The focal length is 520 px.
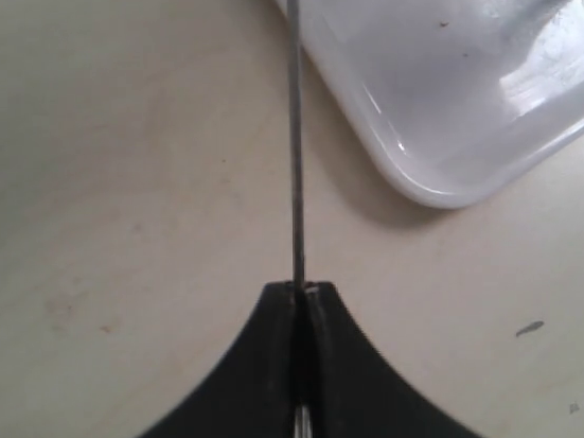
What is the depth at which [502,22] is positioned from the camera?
23.0cm

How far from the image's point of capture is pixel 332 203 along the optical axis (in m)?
0.189

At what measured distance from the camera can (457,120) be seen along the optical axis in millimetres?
211

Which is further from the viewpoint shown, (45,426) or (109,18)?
(109,18)

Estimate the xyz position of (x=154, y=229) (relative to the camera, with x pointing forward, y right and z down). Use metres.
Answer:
(0.169, -0.044, 0.003)

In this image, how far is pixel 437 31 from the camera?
217 millimetres

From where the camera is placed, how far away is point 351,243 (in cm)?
18.8

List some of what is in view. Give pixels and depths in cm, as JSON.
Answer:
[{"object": "skewer", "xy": [298, 110], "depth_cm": 19.0}]

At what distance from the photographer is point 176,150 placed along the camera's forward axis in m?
0.175

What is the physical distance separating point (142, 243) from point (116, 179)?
2.2 cm

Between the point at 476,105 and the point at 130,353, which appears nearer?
the point at 130,353

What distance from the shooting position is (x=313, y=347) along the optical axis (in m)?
0.092

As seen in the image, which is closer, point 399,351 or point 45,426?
point 45,426

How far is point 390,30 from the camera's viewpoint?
210 millimetres

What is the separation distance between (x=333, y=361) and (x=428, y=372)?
4.53 inches

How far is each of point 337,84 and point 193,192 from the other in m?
0.067

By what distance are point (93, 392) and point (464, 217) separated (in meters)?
0.143

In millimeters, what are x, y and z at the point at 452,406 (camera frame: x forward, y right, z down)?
(188, 56, 65)
